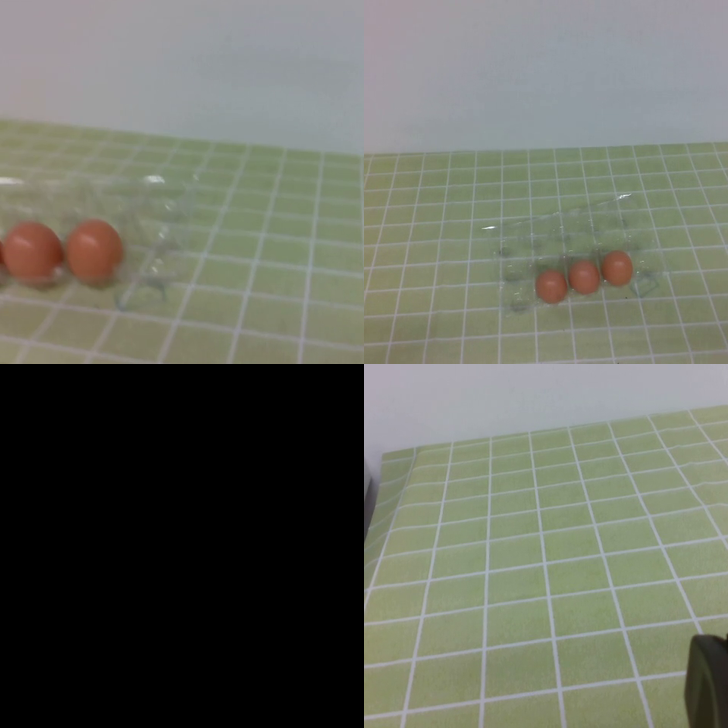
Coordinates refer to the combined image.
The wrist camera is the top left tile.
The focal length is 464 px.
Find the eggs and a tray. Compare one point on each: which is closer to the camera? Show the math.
Eggs: pixel (31, 251), depth ≈ 36.0 cm
Tray: pixel (163, 224), depth ≈ 45.2 cm
Depths: 36.0 < 45.2
Closer to the camera: eggs
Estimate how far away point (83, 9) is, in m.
0.538
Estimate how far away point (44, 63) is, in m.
0.590
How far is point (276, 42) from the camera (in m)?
0.513
